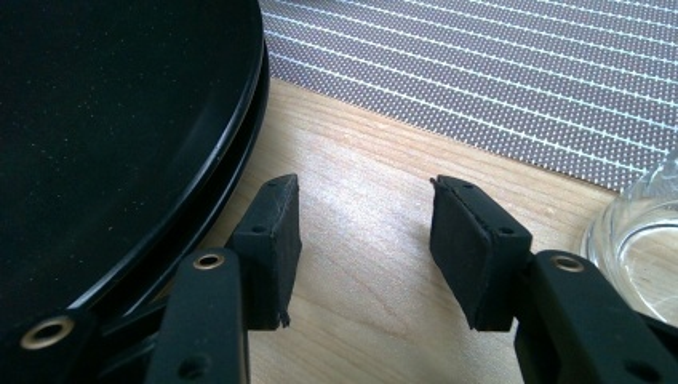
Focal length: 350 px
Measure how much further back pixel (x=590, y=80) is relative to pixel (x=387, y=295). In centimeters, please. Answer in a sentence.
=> Pixel (x=590, y=80) sits 3.7cm further back.
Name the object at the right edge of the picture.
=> It is a clear glass container, only partly in view.
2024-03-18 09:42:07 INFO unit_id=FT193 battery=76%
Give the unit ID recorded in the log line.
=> FT193
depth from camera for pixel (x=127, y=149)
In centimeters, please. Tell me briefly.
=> 11.4cm.
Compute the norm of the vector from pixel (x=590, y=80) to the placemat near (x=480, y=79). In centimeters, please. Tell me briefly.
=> ~4.4cm
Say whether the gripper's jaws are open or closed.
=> The gripper's jaws are open, with a gap between them.
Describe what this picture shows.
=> A black gripper is held open over a light wooden surface, with a round black object on the left, a clear glass on the right and a striped woven mat behind.
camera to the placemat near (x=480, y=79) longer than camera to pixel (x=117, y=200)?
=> yes
